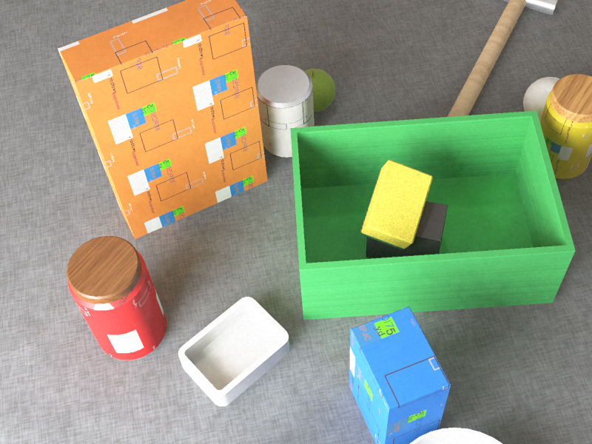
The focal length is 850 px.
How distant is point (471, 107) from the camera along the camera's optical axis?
117.0cm

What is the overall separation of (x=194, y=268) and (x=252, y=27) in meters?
0.431

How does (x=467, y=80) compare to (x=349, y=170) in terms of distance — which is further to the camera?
(x=467, y=80)

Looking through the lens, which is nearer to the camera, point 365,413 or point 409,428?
point 409,428

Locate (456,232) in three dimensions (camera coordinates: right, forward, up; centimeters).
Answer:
(20.4, 107.6, -1.4)

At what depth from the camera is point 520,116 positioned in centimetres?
102.5

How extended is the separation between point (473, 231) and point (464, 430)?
0.933ft

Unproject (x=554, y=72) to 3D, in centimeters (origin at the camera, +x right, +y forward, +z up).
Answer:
(37.3, 122.1, 21.6)

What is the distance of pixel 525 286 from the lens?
979 mm

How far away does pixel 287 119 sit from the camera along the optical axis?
108.7cm

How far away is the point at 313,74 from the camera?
1.158 metres

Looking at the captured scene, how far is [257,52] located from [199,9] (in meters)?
0.375

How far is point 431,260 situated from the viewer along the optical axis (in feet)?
3.019

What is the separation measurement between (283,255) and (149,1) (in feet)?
1.720

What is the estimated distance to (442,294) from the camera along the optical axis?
98.5 cm

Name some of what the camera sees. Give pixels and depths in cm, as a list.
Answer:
- jar (569,125): 102.7 cm

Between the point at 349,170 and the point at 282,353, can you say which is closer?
the point at 282,353

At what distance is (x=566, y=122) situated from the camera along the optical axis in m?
1.028
